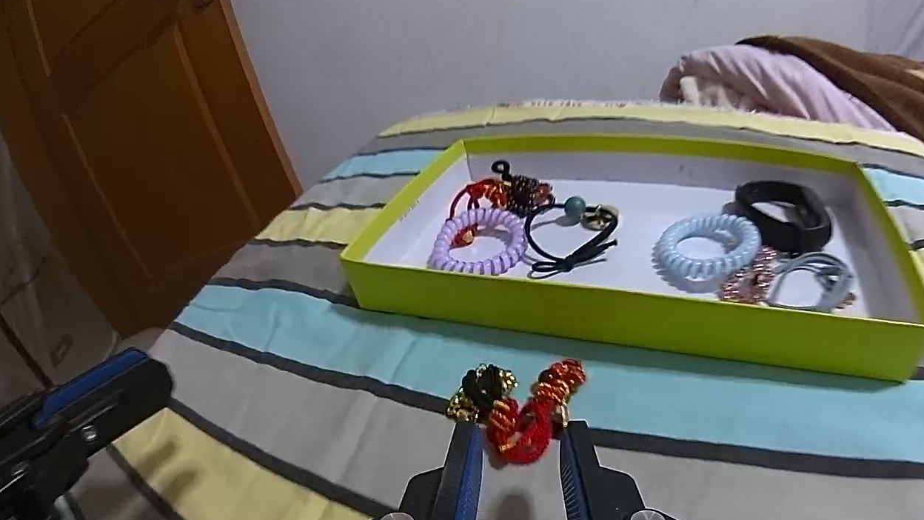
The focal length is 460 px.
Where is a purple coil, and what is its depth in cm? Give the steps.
Pixel: (485, 217)
Edges: (436, 238), (526, 242)
Size in the image = √((526 − 436)² + (242 − 238)²) = 90 px
Actual size ≈ 5.1 cm
Depth = focal length × actual size ÷ size in the image = 460 × 5.1 ÷ 90 = 26.1 cm
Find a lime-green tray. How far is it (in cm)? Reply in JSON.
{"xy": [678, 324], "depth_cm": 16.9}
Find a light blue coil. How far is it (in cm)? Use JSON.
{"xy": [736, 233], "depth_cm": 21.5}
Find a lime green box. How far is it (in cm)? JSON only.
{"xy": [658, 184], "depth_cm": 28.1}
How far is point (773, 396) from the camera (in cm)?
15.7
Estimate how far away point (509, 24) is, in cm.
106.4
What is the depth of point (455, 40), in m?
1.079
